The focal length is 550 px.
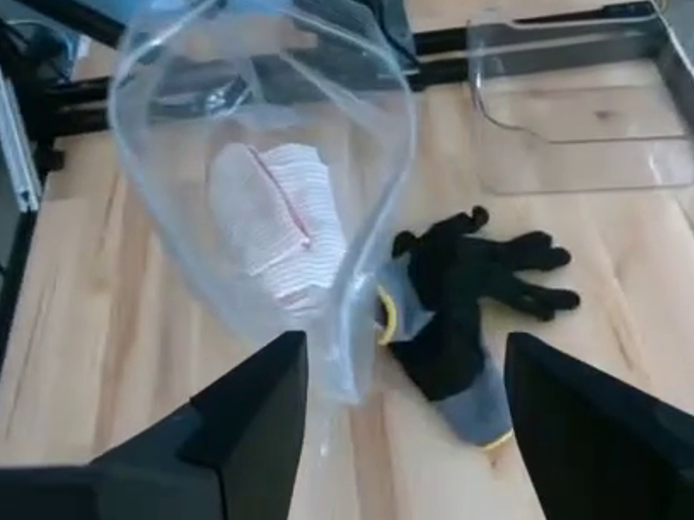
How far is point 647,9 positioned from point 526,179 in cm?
32.3

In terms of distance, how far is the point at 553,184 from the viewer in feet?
1.808

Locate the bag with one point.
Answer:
(263, 190)

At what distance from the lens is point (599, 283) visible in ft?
1.670

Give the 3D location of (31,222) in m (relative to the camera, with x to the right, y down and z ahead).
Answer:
(-0.345, -0.041, 0.607)

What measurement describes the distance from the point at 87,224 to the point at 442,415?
0.421 meters

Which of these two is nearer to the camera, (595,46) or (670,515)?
(670,515)

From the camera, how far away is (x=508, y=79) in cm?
65.7

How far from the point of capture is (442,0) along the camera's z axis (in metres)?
0.738

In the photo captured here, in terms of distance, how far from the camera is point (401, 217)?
1.861 feet

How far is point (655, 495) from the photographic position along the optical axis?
0.060 metres

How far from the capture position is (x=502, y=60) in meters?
0.659

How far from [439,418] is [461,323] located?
8.3 centimetres

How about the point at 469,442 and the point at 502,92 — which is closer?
the point at 469,442

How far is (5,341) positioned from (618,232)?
60.5 cm

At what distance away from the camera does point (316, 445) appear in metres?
0.458

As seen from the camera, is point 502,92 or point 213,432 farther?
point 502,92

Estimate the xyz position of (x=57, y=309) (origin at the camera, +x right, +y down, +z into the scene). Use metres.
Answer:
(-0.286, 0.049, 0.547)
